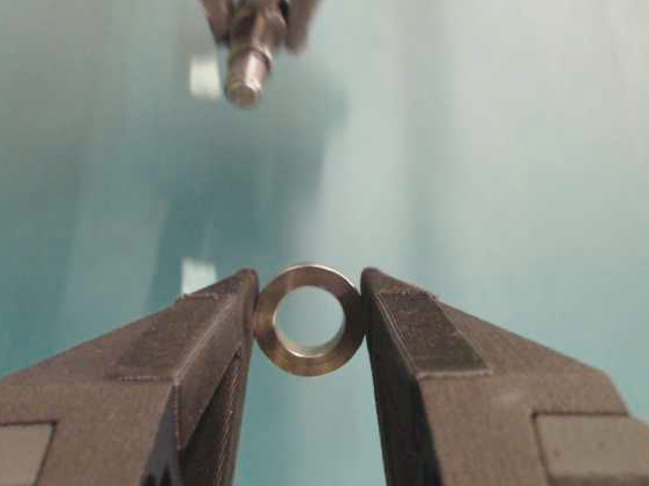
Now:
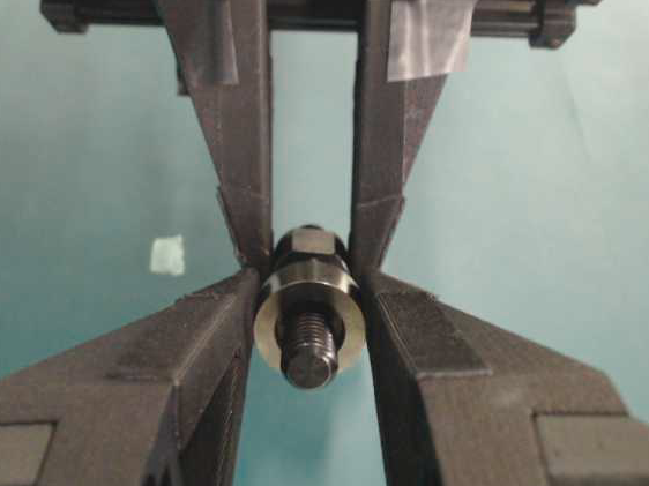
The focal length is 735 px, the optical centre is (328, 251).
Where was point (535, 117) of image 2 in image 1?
out of view
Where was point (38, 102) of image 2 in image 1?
out of view
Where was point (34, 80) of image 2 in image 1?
out of view
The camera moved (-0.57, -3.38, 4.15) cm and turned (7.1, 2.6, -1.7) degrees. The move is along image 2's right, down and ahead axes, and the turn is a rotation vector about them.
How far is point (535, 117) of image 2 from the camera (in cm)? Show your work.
Match in image 1: out of view, so can't triangulate
Estimated depth ≈ 33.2 cm
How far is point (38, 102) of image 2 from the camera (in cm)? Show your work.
Match in image 1: out of view, so can't triangulate
Estimated depth ≈ 27.9 cm
